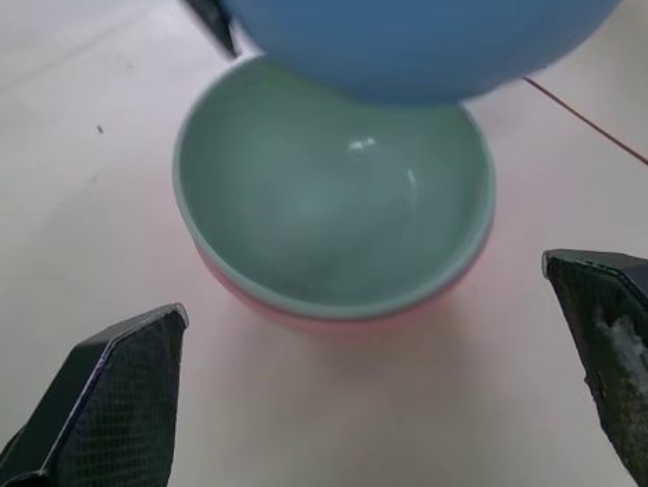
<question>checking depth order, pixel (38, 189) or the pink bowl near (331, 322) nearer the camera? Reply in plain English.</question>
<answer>Between pixel (38, 189) and the pink bowl near (331, 322), the one more in the foreground is the pink bowl near (331, 322).</answer>
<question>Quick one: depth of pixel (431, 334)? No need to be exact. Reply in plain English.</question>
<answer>Along the camera's viewing axis, pixel (431, 334) is 24 cm out.</answer>
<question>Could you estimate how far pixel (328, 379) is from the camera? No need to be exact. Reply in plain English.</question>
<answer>The distance from the camera to pixel (328, 379) is 23 cm.</answer>
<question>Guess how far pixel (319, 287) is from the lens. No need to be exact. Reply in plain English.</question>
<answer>The distance between the camera and pixel (319, 287) comes out to 24 cm.</answer>
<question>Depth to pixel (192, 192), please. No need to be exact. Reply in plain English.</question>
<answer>The distance from the camera to pixel (192, 192) is 21 cm.</answer>
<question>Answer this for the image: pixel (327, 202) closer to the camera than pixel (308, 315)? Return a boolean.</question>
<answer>false</answer>
